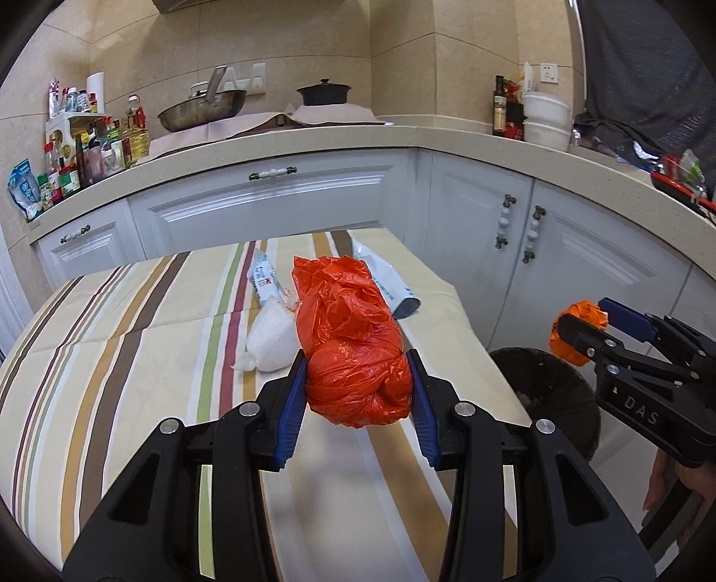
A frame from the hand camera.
From the image, the width of the red bag is estimated at 41 millimetres.
Of the table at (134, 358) and the red bag, the camera is closer to the red bag.
